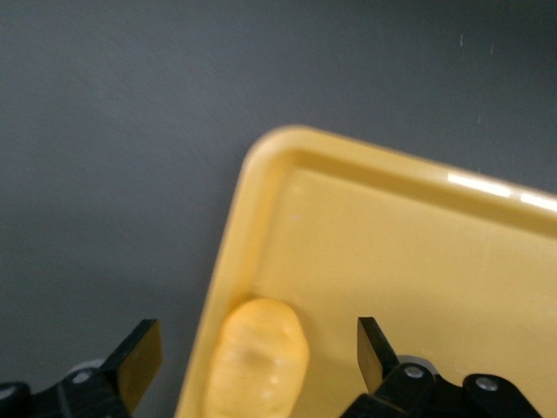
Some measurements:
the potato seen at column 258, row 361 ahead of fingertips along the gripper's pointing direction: 0.04 m
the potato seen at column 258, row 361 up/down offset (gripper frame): down by 0.04 m
